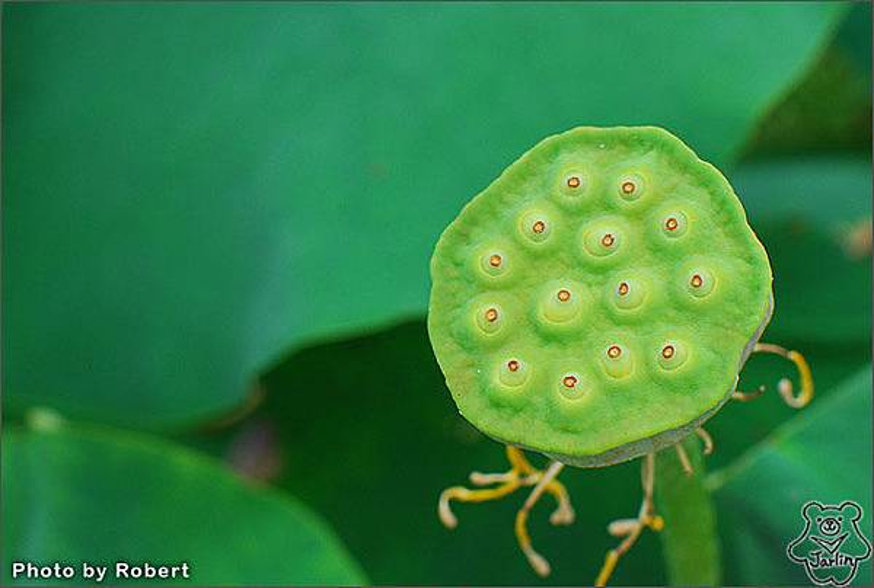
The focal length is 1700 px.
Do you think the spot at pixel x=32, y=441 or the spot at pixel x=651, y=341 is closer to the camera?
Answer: The spot at pixel x=651, y=341
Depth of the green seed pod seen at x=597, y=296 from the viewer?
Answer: 38.8 cm
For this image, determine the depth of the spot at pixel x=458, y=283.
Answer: 39.7 cm
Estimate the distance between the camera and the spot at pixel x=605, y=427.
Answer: 37.9 cm
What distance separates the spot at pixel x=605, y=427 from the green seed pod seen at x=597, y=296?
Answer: 3.1 cm
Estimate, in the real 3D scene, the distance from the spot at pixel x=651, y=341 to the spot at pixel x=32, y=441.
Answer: 23.3 cm
